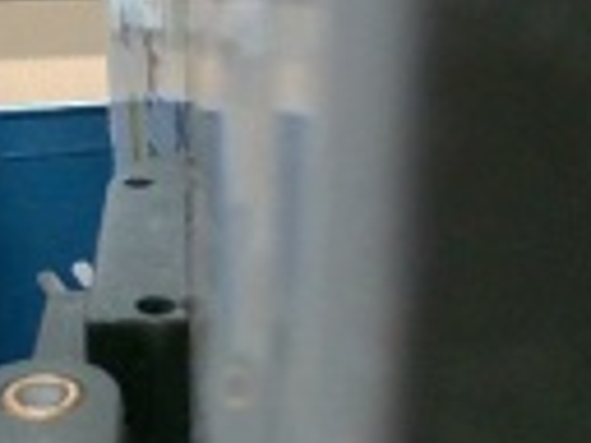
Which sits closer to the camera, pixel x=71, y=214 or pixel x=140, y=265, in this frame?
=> Pixel x=140, y=265.
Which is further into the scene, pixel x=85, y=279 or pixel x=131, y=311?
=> Pixel x=85, y=279.
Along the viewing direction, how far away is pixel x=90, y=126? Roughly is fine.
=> Approximately 25 cm.
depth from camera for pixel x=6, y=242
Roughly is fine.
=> Approximately 26 cm.
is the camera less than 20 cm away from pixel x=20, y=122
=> No.
